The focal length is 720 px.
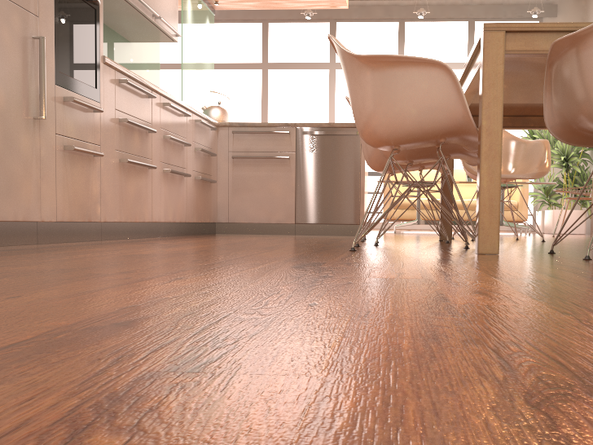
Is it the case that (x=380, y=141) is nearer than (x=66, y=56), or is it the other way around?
(x=380, y=141)

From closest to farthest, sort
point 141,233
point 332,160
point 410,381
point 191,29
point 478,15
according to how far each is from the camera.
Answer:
point 410,381 → point 141,233 → point 332,160 → point 191,29 → point 478,15

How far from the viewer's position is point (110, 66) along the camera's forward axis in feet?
12.1

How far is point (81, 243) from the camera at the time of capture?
10.4 ft

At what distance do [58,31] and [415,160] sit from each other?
1.69 meters

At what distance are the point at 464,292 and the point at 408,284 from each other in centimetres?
16

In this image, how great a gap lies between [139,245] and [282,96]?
8.30 metres

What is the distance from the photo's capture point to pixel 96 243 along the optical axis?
3.20m

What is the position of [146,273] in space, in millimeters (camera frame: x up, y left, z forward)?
(-101, 296, 1431)

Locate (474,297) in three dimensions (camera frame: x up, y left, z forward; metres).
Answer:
(-0.11, -0.26, 1.03)

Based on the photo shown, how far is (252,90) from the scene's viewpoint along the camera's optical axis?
11069mm

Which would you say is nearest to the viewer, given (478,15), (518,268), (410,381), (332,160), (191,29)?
(410,381)

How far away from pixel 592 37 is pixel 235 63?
30.1 ft

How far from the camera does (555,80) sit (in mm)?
2580

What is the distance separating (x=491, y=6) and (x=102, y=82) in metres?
8.31

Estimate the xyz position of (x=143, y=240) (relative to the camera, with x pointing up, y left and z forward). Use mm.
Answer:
(-94, 798, 3814)

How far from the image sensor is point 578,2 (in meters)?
10.4

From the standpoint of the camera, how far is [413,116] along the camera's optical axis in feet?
8.85

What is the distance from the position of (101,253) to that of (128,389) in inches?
74.7

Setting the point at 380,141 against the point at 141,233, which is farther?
the point at 141,233

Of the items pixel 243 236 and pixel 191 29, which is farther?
pixel 191 29

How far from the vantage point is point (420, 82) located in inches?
105

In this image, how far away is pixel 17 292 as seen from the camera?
104 centimetres
